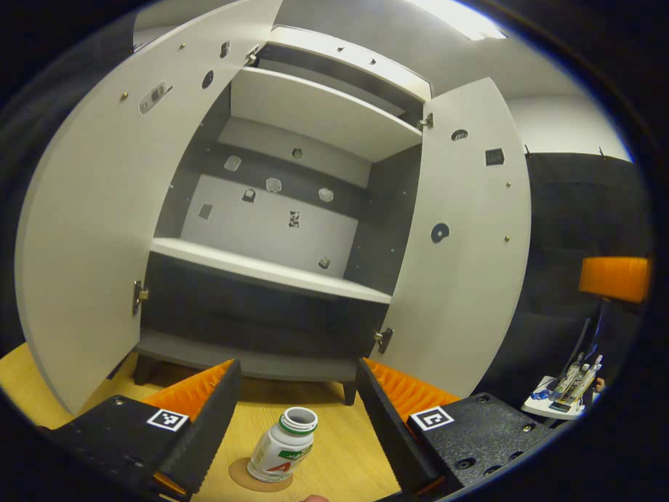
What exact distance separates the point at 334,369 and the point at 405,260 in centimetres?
30.7

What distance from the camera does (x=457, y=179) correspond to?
0.401 meters

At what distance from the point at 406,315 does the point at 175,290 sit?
0.538m

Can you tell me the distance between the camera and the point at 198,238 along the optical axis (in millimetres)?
533

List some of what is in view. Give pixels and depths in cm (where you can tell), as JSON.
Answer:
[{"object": "bare shelf", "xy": [265, 268], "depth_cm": 37.8}, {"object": "small white bottle", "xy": [283, 447]}]

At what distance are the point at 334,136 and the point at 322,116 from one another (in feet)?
0.342

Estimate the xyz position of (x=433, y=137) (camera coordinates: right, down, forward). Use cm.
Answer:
(25.3, -31.3, 47.2)

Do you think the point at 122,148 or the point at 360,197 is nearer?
the point at 122,148

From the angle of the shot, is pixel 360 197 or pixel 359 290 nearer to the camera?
pixel 359 290

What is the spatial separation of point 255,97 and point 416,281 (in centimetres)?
61.0

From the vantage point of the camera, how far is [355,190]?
718 millimetres

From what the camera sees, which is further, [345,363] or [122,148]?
[345,363]

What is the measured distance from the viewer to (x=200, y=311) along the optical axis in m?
0.475

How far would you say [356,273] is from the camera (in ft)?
2.166

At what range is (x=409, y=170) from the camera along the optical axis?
553mm

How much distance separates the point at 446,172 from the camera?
16.92 inches

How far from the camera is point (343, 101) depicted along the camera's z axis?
1.386 ft

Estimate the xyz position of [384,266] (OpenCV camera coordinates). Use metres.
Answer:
(0.122, 0.042, 0.557)
